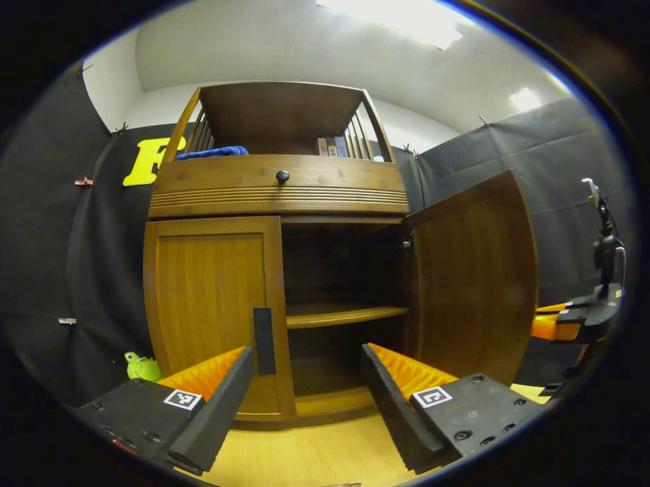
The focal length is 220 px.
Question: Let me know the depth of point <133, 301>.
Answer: 59.1 centimeters.

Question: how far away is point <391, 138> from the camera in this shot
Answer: 152.3 centimeters.

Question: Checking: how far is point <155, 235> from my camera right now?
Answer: 32.0 centimeters.

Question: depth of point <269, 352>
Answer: 31.1 centimeters.

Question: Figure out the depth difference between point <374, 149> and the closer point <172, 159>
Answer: 74.6 centimeters.

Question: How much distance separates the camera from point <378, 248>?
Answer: 57.6 centimeters.

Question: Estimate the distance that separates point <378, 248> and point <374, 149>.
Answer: 86.3 centimeters.

